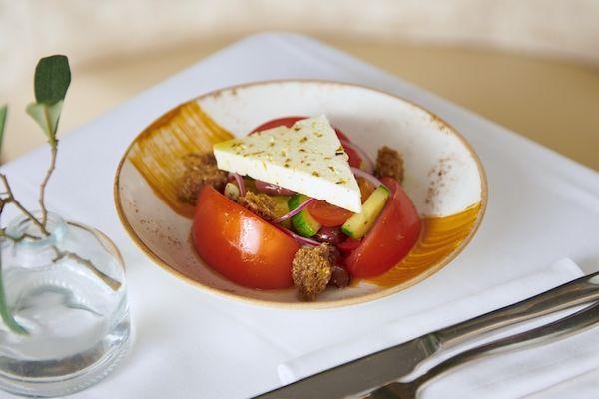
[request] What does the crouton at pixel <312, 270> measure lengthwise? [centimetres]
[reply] 3.2 centimetres
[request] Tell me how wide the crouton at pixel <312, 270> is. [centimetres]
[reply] 2.3 centimetres
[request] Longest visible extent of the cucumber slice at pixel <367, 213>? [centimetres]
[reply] 3.4 centimetres
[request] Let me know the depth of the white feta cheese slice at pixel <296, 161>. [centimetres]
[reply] 69.5 centimetres
